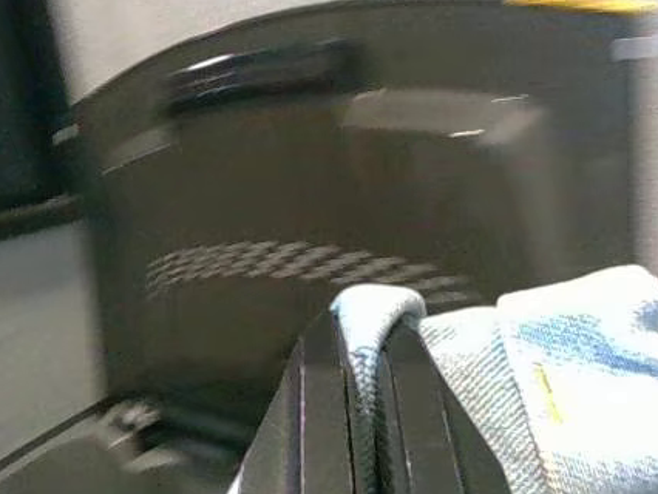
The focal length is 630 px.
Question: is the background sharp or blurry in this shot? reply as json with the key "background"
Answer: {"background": "blurry"}

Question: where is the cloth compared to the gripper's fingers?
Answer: the cloth is pinched between the gripper's fingers and hangs off to their right.

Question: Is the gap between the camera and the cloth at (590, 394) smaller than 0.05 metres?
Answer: no

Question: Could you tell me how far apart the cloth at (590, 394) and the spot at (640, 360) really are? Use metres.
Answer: 0.011

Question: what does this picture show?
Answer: a gripper at the bottom holds a whitish-blue cloth in front of a big, dark, blurry object with a curved top and a row of pale slanted marks.

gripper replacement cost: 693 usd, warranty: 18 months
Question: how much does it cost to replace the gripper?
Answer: replacing the gripper costs 693 usd.

